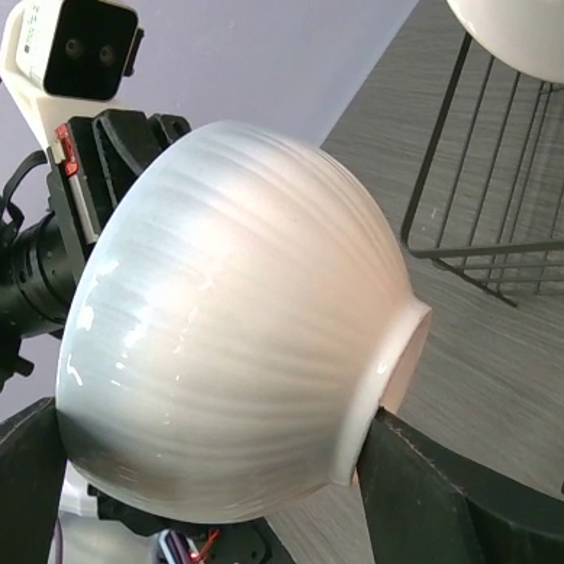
How wide is the bowl where the fingers would close on it in inches? 3 inches
Estimate depth: the bowl. In inches, please. 5 inches
